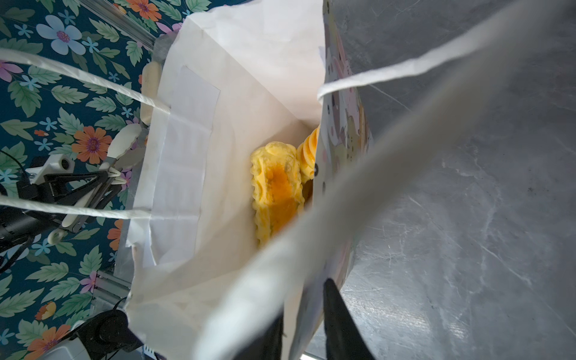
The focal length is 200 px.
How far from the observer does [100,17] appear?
61.6cm

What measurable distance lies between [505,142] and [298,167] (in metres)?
0.285

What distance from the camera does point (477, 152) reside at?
286mm

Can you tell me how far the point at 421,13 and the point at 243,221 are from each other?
42.9cm

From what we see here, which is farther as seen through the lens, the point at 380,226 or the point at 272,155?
the point at 380,226

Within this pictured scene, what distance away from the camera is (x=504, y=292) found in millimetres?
254

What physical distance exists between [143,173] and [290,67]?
0.457 ft

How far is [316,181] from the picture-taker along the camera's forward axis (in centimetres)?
9.8

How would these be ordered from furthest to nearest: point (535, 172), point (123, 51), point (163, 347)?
point (123, 51)
point (535, 172)
point (163, 347)

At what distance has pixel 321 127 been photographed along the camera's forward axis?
0.311 ft

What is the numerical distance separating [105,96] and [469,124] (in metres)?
0.936

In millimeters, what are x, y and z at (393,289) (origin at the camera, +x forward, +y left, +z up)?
(303, -139, -163)

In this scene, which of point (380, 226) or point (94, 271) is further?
point (94, 271)

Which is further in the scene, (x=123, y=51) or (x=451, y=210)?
(x=123, y=51)

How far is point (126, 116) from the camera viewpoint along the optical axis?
2.231 feet

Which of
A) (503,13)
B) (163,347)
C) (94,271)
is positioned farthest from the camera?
(94,271)

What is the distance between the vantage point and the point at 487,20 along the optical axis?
306 millimetres

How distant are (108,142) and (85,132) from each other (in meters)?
0.056

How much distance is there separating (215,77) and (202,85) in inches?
0.52

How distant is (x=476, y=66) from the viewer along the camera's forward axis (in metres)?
0.302

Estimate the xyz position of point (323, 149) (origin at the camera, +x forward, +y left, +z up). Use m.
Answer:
(0.102, -0.012, 0.012)

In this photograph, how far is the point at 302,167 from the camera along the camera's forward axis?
258mm

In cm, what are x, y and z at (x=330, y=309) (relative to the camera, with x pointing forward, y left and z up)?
(7.2, -1.1, -4.5)
